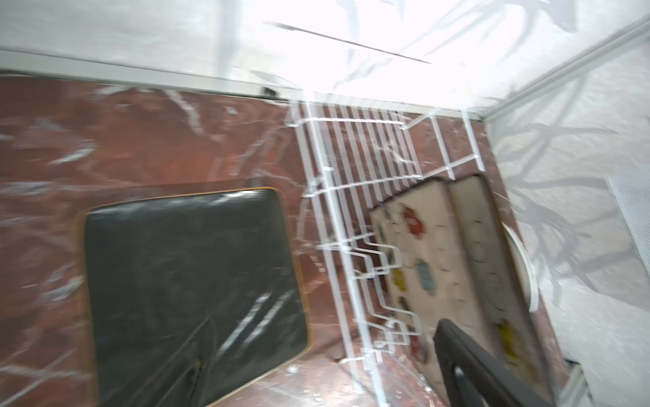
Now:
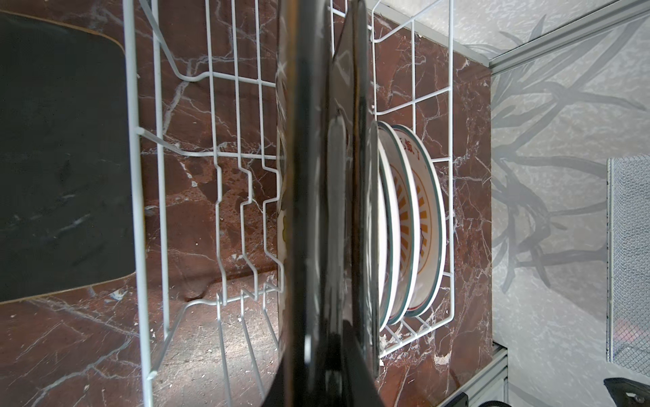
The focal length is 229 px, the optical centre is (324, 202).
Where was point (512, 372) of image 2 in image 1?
[593, 387]
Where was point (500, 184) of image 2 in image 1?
[520, 208]
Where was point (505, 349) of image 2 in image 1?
[578, 364]
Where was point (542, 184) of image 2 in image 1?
[557, 202]
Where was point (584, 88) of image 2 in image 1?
[563, 124]
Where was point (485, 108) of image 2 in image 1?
[489, 152]
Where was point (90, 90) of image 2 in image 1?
[264, 223]
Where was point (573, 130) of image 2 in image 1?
[567, 156]
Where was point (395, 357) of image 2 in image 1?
hidden
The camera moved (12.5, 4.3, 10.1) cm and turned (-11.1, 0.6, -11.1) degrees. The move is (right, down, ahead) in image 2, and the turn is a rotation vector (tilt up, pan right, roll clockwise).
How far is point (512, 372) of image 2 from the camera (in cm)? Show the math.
Same point in image 1: (593, 387)
Lens distortion: small, but non-square pixels can throw off triangulation
Depth ≈ 63.5 cm
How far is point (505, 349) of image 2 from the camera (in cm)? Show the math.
Same point in image 1: (578, 364)
Lens distortion: small, but non-square pixels can throw off triangulation
Depth ≈ 64.3 cm
